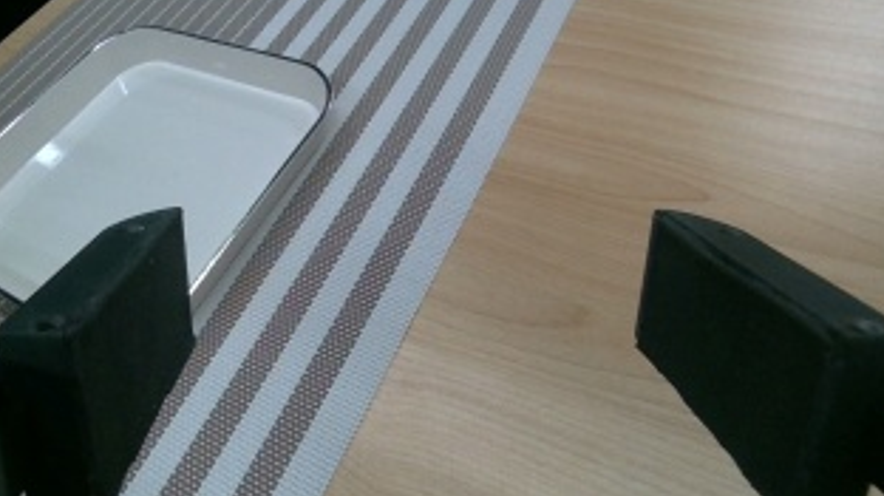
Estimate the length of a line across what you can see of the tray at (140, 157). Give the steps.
Real span: about 15.2 cm
Edge pixels: (10, 297), (254, 52)
Span in the image = sqrt((254 - 10)^2 + (297 - 52)^2) = 346 px
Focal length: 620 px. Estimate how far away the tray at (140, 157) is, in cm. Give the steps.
Distance from the camera = focal length * real span / span in the image = 620 * 15.2 / 346 = 27.2 cm
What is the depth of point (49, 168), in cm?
29.9
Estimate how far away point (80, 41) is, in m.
0.362
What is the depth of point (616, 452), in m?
0.175
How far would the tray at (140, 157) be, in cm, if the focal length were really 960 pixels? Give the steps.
Distance from the camera = focal length * real span / span in the image = 960 * 15.2 / 346 = 42.2 cm
